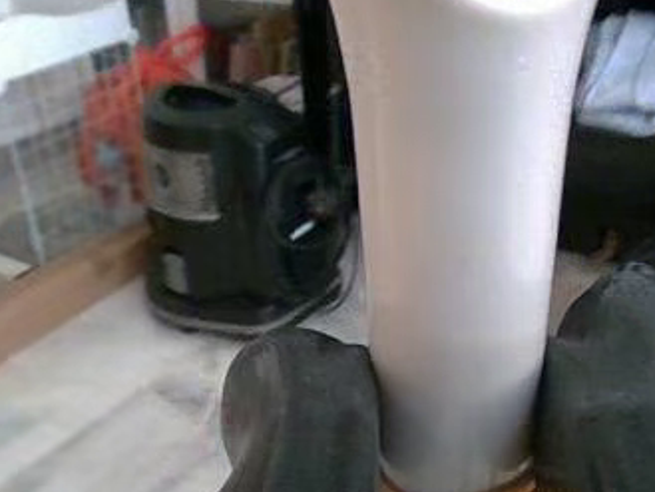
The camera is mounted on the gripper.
Q1. Which is closest to the camera between the point at (642, 72) and the point at (644, 303)?
A1. The point at (644, 303)

Q2. In three-dimensional space, how far apart are the point at (528, 461) and the point at (642, 72)? (in centimeters) Spell it out.
A2. One hundred eighteen centimetres

Q3. closer to camera: the point at (367, 479) or the point at (652, 114)?
A3. The point at (367, 479)

Q4. How far is the point at (528, 461) from where the picture was taken? (in centimeters) Spell it out.
A4. Ten centimetres

Q5. From the camera's point of view, is the point at (194, 407) more than 300 centimetres away?
A5. No

